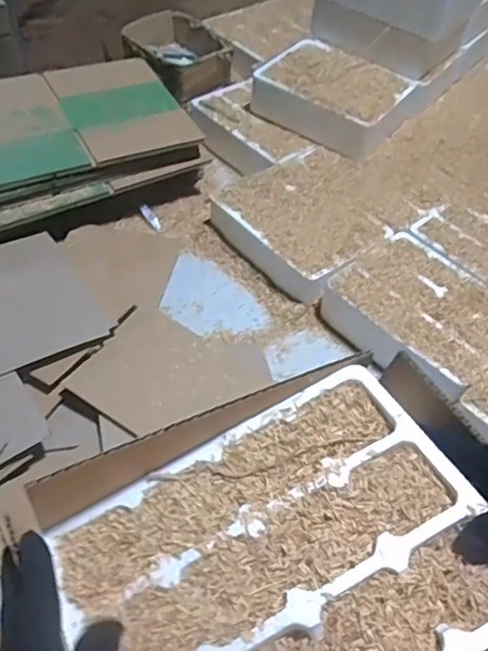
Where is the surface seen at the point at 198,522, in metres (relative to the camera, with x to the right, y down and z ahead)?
(-0.028, 0.120, 0.345)

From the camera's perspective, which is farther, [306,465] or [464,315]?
[464,315]

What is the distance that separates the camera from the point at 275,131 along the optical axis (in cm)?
105.8

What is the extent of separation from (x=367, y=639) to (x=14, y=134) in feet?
2.81

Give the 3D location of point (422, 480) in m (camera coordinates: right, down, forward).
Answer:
(0.108, 0.094, 0.343)

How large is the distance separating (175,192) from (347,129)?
31.1cm

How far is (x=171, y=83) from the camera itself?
1092 millimetres

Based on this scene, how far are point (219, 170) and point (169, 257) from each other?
25.7 cm

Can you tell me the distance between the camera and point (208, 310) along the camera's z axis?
2.858 ft

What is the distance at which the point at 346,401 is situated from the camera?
0.38m

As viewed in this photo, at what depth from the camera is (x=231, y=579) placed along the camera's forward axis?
318 millimetres

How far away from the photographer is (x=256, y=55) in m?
1.23

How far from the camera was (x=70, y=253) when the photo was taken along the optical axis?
0.86 metres

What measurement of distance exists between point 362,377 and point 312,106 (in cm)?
73.3

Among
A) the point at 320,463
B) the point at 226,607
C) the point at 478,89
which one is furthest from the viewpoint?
the point at 478,89

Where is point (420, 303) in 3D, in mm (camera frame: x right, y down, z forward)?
(245, -29, 803)

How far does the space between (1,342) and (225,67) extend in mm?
694

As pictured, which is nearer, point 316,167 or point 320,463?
point 320,463

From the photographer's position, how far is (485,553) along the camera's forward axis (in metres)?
0.30

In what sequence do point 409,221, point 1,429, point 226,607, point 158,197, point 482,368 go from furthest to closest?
point 158,197
point 409,221
point 482,368
point 1,429
point 226,607

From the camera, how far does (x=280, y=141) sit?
1040 mm

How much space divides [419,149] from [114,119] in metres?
0.53

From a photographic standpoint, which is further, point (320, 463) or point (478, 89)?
point (478, 89)
